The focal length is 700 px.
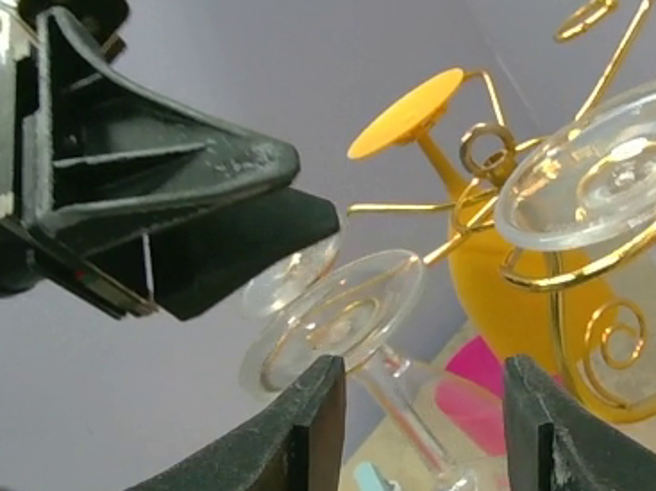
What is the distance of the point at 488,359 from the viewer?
49.3cm

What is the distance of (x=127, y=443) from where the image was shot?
2.465 ft

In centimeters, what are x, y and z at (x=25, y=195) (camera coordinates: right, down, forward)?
(-9.7, -1.6, 24.6)

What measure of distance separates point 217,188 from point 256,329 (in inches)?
22.83

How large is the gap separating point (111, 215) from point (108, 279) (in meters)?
0.035

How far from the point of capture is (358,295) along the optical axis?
8.90 inches

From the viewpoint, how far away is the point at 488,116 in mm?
914

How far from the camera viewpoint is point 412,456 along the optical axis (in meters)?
0.719

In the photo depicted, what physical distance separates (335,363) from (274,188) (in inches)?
4.16

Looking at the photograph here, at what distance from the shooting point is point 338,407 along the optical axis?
0.130 metres

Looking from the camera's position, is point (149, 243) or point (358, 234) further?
point (358, 234)

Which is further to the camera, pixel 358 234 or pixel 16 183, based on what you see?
pixel 358 234

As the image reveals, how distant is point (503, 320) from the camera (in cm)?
38.3

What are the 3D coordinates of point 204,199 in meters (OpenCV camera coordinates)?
(-0.039, -0.014, 0.234)

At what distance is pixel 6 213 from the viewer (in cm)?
23.7

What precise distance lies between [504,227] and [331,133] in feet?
2.178

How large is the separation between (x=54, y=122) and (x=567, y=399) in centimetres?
20.8

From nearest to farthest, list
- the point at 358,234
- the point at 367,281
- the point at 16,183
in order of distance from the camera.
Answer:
the point at 367,281, the point at 16,183, the point at 358,234

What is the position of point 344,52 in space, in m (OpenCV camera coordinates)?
(0.021, -0.221, 0.830)

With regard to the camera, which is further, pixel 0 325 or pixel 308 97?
pixel 308 97

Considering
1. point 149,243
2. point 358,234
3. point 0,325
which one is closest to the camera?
point 149,243

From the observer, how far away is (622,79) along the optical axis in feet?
2.545

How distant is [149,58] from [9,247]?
0.516m
